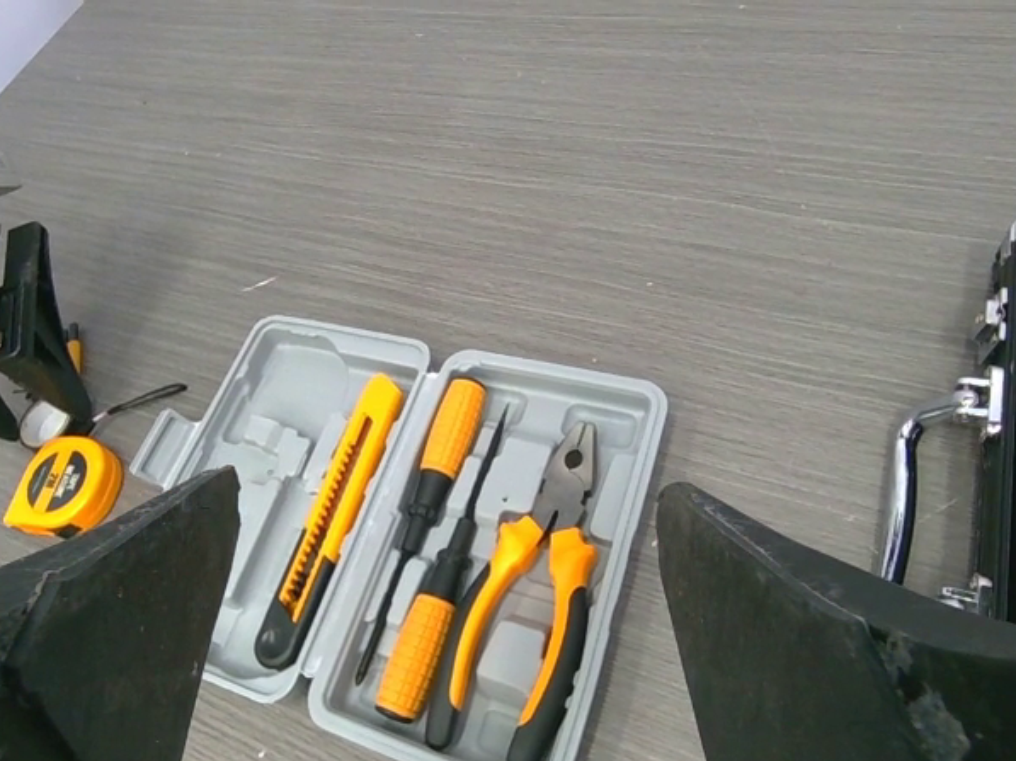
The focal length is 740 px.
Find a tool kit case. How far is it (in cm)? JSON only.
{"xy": [312, 365], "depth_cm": 44.8}
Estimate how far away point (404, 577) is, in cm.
35.2
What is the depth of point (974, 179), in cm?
40.4
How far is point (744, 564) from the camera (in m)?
0.105
